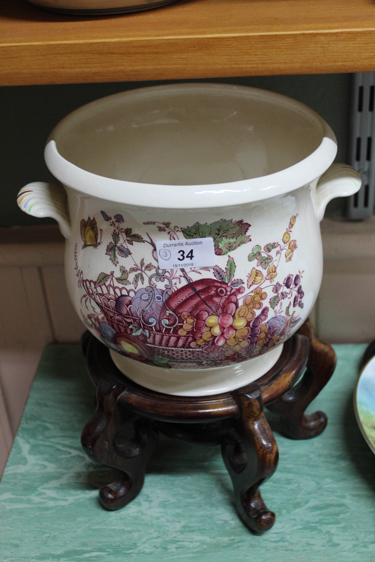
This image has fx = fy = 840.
farther from lens, the spot at 207,118 or the pot rim: the spot at 207,118
the spot at 76,246 depth estimate: 65.4 cm
measured depth of the carved wooden stand: 69.2 cm
depth reading for the spot at 18,98: 83.2 cm
